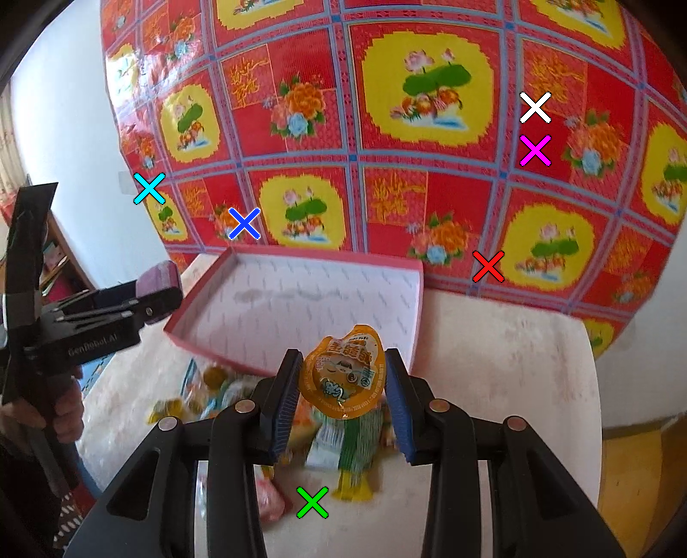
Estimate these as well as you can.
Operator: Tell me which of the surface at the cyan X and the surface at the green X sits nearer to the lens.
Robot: the surface at the green X
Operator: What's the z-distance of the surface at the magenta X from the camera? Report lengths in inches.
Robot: about 6.5 inches
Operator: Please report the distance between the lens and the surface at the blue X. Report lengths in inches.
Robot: about 13.6 inches
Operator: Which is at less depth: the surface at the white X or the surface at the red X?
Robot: the surface at the white X
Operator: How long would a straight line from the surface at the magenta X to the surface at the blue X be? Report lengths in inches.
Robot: about 14.2 inches
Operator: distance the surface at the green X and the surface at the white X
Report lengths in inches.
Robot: about 14.5 inches
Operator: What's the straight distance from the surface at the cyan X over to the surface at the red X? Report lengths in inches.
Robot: about 21.3 inches
